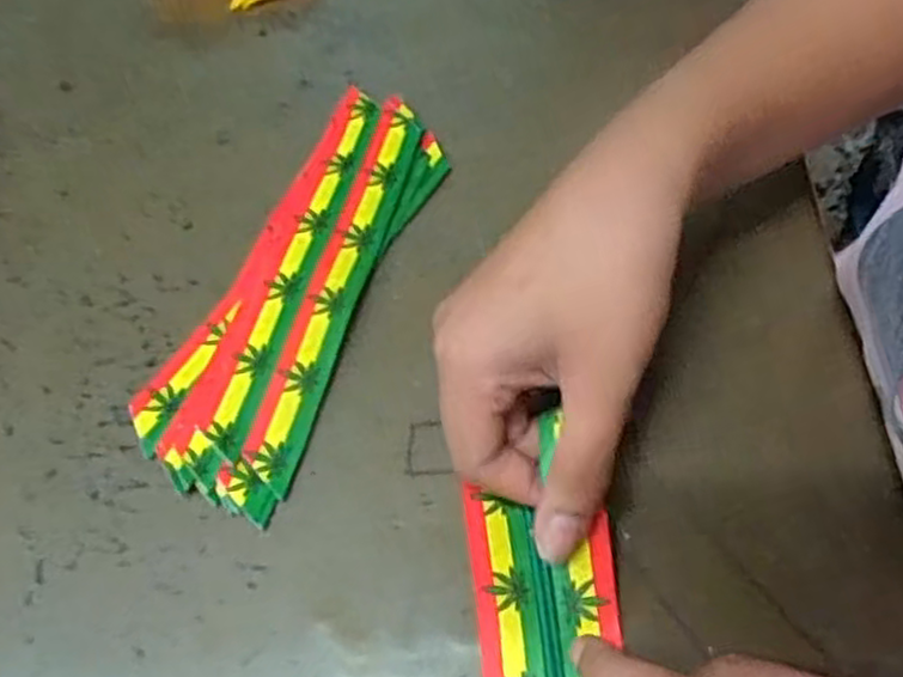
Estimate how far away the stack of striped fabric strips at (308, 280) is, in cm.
34.3
